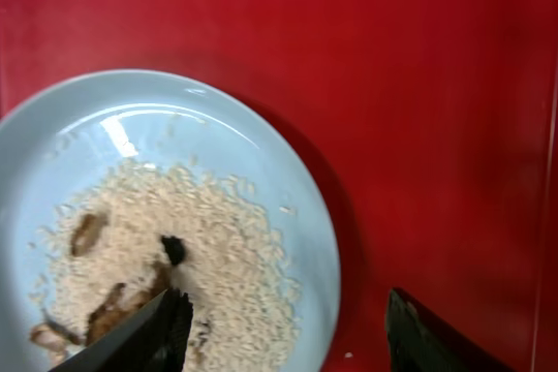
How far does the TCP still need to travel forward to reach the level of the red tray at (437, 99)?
About 8.8 centimeters along the axis.
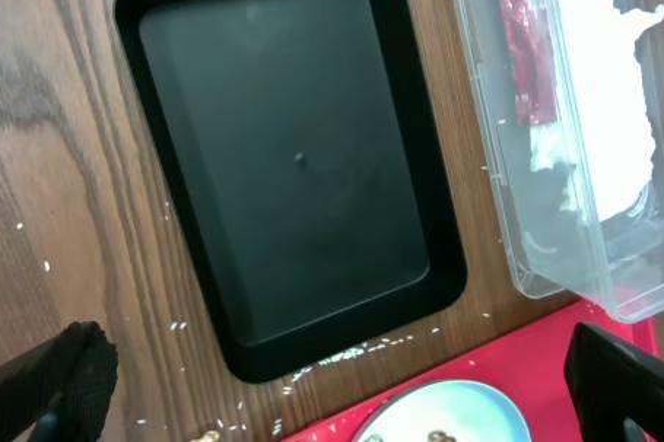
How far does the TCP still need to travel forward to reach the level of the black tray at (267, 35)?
About 28.1 centimeters along the axis.
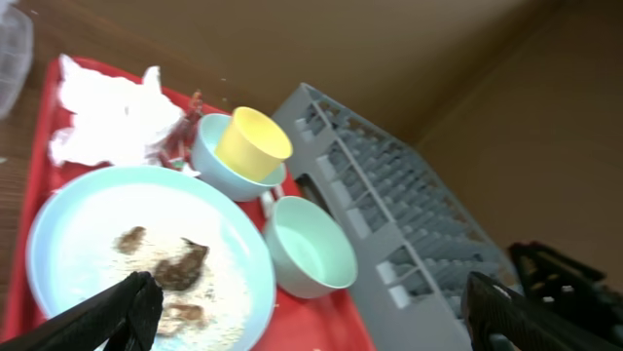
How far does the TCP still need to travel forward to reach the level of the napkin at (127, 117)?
About 24.1 centimeters along the axis.
